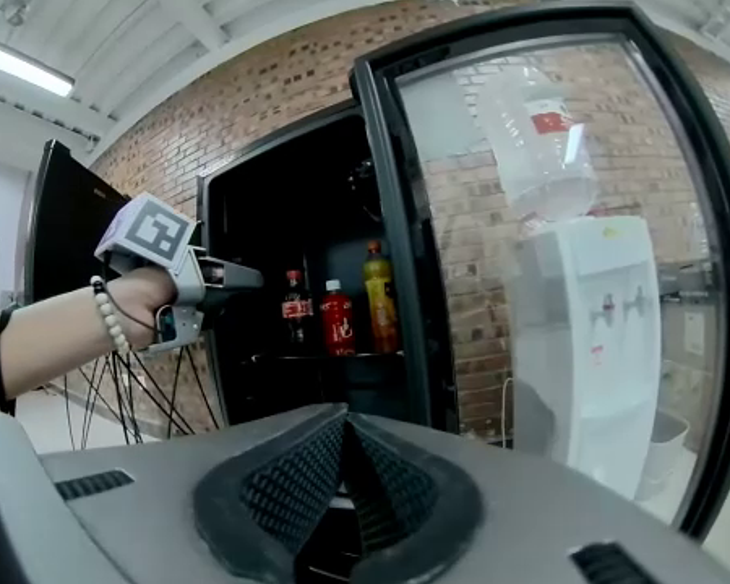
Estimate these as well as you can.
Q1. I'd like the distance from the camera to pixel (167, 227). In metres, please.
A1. About 0.202 m

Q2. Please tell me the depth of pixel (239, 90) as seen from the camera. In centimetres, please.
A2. About 108.3 cm

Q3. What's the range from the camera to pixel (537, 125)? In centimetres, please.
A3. About 19.5 cm

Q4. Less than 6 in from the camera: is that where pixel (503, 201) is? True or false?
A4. False

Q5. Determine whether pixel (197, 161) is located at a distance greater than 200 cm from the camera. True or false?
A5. False

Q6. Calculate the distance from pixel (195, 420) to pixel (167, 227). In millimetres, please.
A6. About 1444 mm

